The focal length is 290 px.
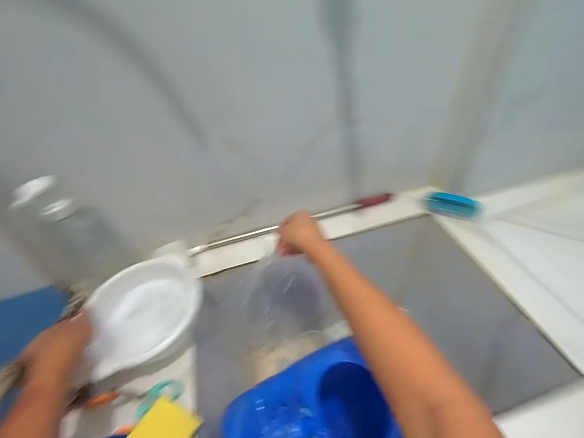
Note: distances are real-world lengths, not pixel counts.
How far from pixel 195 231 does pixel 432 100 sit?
0.57 m

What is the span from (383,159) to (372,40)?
249mm

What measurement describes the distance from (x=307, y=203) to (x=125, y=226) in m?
0.38

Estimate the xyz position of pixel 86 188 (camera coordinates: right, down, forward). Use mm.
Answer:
(-334, -50, 471)

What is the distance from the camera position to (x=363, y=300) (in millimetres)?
302

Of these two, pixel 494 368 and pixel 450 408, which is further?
pixel 494 368

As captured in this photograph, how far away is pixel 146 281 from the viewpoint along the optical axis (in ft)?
1.93

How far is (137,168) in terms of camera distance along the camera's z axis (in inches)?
20.45

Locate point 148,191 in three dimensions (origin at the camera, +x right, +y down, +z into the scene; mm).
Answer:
(-275, -52, 552)

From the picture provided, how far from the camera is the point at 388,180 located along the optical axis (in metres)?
0.69

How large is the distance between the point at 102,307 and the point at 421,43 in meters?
0.75

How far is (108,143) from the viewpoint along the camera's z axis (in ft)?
1.53

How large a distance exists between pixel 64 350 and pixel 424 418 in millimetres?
441

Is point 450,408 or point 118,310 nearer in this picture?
point 450,408

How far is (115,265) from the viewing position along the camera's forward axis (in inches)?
23.11

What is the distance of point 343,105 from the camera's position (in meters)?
0.57

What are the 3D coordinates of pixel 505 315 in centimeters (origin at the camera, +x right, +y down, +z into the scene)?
(43.5, 19.6, 57.1)

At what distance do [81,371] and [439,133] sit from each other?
76.9 centimetres

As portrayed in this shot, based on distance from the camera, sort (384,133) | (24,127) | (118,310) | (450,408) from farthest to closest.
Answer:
(384,133) > (118,310) > (24,127) > (450,408)

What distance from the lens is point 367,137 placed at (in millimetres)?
621

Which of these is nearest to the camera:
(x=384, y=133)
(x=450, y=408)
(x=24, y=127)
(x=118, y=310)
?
(x=450, y=408)

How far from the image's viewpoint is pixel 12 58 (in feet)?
1.33

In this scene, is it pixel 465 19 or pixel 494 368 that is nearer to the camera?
pixel 465 19
